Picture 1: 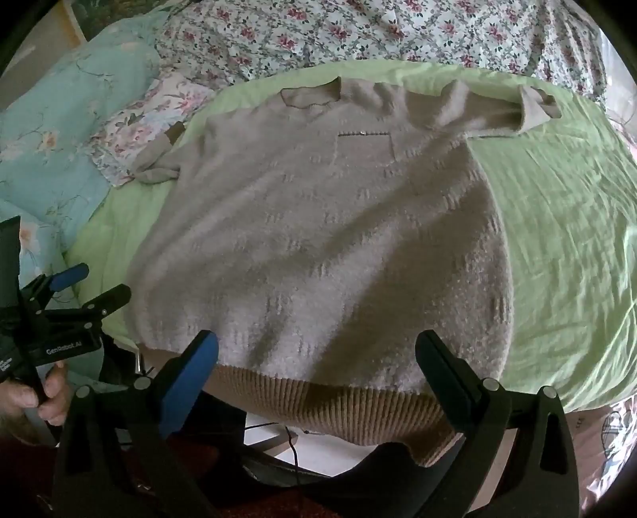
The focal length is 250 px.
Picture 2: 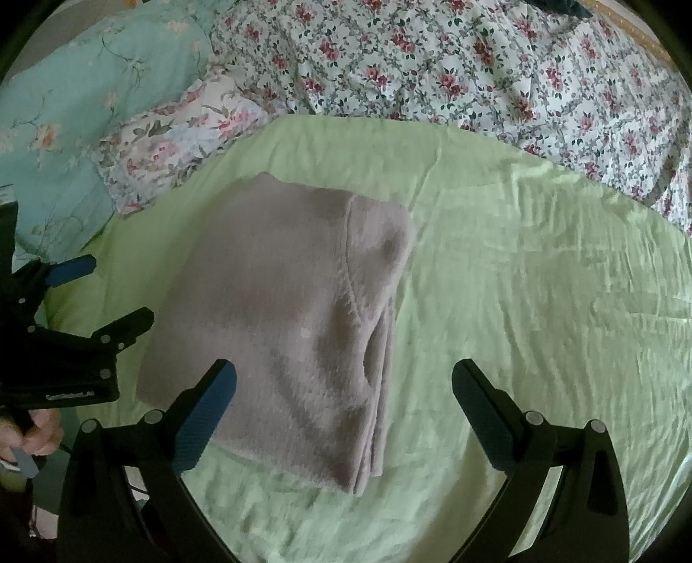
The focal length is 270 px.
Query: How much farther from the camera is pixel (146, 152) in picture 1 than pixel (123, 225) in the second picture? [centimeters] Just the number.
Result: 8.0
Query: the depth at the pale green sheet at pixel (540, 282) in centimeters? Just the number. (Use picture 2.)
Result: 25.3
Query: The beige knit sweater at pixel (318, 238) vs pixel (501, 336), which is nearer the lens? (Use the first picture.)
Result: pixel (501, 336)
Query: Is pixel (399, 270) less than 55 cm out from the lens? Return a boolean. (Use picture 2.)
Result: true
